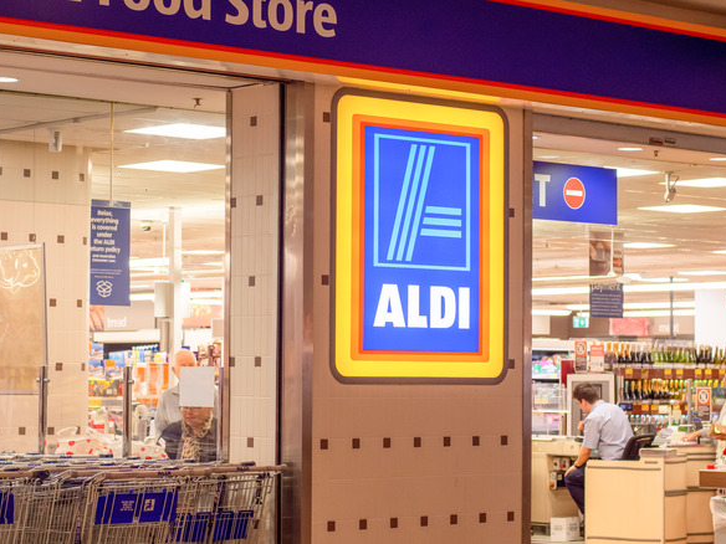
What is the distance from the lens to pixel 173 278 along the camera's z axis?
45.9ft

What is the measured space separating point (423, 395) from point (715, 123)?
2578mm

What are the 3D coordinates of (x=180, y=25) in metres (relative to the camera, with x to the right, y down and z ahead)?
(-0.86, -1.16, 5.71)

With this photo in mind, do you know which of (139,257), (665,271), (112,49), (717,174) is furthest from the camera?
(665,271)

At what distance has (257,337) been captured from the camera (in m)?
6.62

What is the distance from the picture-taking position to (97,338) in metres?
10.2

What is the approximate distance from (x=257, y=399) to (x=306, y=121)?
1.52m

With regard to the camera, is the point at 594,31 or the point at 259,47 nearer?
the point at 259,47

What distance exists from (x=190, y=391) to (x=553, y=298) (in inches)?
1098

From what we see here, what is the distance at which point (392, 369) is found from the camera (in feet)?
22.1

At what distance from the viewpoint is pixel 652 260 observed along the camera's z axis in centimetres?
2224

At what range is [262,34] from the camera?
594 centimetres

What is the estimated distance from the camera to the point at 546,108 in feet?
23.7

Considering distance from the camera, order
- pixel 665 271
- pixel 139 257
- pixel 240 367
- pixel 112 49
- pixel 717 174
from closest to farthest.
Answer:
pixel 112 49 < pixel 240 367 < pixel 139 257 < pixel 717 174 < pixel 665 271

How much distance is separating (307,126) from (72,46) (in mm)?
1452

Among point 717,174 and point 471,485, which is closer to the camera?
point 471,485

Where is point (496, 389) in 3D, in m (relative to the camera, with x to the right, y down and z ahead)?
(0.77, 0.68, 7.06)

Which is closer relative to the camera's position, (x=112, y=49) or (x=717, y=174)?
(x=112, y=49)

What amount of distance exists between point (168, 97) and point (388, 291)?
1.72 metres

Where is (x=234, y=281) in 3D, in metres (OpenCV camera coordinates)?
(-0.71, 0.05, 6.74)

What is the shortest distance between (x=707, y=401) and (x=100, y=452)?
377 inches

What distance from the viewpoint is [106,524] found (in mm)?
5740

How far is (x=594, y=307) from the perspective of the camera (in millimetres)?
22190
